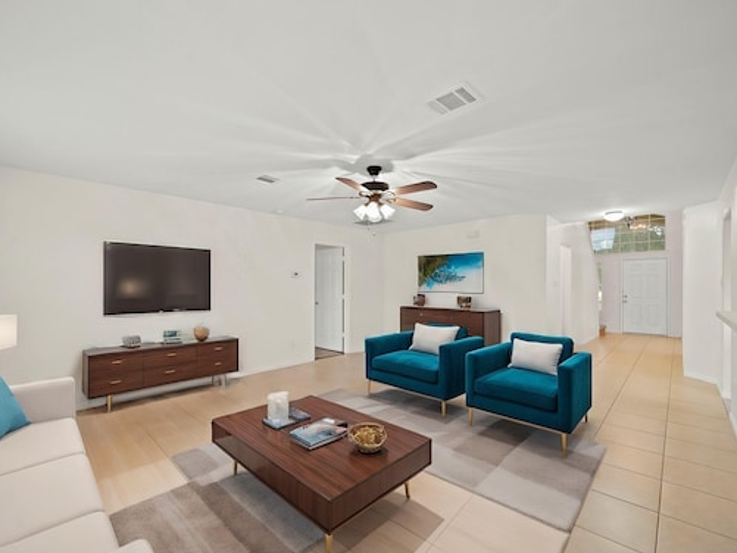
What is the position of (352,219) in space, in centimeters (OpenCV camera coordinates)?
(-29, -94, 607)

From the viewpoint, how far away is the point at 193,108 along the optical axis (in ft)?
7.62

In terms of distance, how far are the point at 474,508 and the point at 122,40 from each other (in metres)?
3.16

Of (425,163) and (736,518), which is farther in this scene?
(425,163)

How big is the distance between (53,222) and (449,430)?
4475 millimetres

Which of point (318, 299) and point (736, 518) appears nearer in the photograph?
point (736, 518)

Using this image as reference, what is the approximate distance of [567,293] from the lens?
282 inches

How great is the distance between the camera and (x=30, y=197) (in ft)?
11.5

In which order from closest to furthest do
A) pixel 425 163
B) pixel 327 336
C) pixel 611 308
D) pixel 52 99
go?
pixel 52 99, pixel 425 163, pixel 327 336, pixel 611 308

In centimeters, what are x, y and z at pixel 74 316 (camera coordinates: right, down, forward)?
(-317, 44, 378)

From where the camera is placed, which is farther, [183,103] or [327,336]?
[327,336]

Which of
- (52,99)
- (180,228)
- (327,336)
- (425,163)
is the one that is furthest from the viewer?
(327,336)

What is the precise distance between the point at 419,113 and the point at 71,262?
3.89 m

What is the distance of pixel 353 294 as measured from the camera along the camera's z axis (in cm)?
696

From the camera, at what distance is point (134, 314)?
13.8ft

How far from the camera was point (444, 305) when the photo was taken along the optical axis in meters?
6.69

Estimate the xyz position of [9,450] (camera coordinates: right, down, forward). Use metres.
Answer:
(-1.93, 0.94, 1.87)

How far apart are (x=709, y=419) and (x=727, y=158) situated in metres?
2.46

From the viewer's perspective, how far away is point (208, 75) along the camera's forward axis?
77.9 inches

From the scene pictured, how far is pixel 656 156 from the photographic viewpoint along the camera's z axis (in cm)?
333

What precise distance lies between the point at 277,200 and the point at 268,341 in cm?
220

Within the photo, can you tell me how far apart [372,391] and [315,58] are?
3669mm

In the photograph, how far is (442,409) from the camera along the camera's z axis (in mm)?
3682
